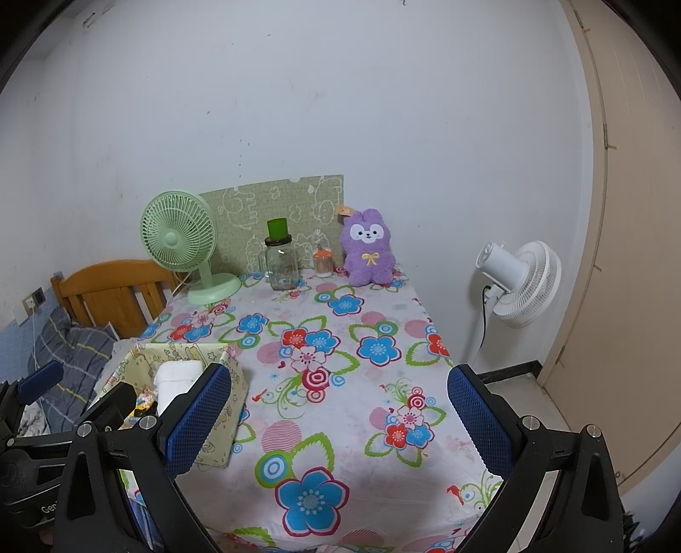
> From the camera's view, which of the two is not the rightmost: the green desk fan seen at [175, 225] or the purple plush bunny?
The green desk fan
> Would the purple plush bunny have to move rightward in the image to sit directly above or below the white floor fan seen at [526, 277]?
Yes
> Taking x as the pixel column, increasing rightward, which object would argmin over x return: the green desk fan seen at [175, 225] or the white floor fan seen at [526, 277]?
The green desk fan
